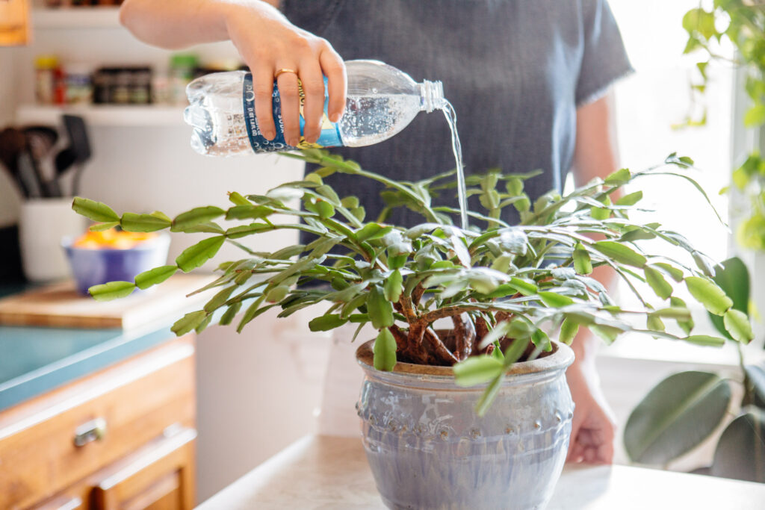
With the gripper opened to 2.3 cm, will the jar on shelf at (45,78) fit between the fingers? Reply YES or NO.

NO

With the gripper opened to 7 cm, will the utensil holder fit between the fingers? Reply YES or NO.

NO

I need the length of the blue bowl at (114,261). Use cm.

I'd say 16 cm.

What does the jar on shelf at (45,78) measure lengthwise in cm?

9 cm end to end.

